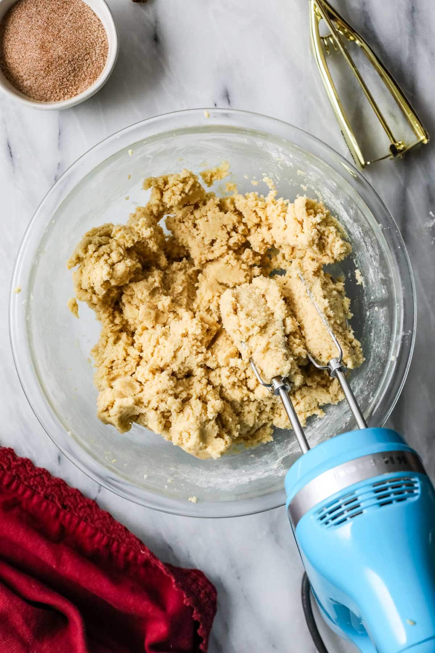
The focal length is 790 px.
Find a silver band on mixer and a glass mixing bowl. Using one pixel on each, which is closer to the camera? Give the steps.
Silver band on mixer: at (350, 478), depth ~ 41.5 cm
Glass mixing bowl: at (71, 337), depth ~ 55.7 cm
Compare the depths: 41.5 < 55.7
Closer to the camera: silver band on mixer
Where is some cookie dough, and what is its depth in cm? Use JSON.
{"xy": [193, 306], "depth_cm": 53.3}
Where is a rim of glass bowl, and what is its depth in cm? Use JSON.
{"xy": [100, 157], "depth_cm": 53.6}
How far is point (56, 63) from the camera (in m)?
0.552
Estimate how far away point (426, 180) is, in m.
0.580
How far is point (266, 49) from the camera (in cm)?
57.4
